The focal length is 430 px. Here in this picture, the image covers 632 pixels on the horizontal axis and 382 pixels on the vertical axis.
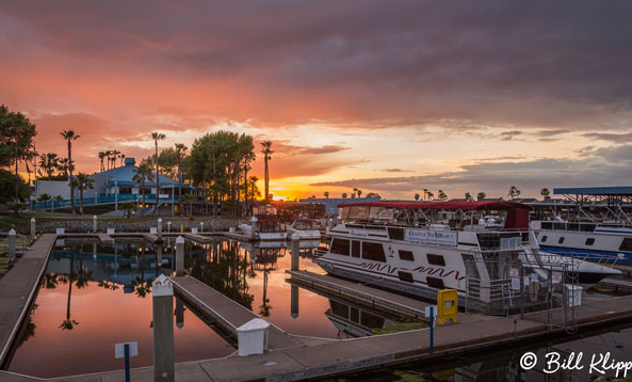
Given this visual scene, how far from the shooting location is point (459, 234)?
2140cm

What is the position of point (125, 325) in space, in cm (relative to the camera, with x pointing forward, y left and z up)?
(1889, 843, -597)

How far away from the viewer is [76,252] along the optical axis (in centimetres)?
4275

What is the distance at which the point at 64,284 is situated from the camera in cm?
2748

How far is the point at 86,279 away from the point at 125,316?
11417mm

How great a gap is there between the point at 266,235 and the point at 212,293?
1368 inches

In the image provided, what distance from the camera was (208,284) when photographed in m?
27.7

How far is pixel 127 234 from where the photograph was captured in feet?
195

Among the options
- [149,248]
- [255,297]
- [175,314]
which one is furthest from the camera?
[149,248]

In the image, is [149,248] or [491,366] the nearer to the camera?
[491,366]

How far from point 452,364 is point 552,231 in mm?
29852

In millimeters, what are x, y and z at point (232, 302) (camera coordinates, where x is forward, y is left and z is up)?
(20321, 3949, -5300)

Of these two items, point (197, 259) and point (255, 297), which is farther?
point (197, 259)

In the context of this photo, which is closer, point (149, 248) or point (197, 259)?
point (197, 259)

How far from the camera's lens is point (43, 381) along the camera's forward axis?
10974 millimetres

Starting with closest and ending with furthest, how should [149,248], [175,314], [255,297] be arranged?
[175,314], [255,297], [149,248]

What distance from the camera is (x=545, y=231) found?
39.1 meters

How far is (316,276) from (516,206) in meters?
12.4

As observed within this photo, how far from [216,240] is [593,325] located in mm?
47051

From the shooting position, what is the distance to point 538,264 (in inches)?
835

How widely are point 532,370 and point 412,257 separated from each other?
36.2 feet

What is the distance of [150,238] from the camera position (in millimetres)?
53847

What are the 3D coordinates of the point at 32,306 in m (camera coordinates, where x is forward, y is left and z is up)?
(21.70, 14.39, -5.88)
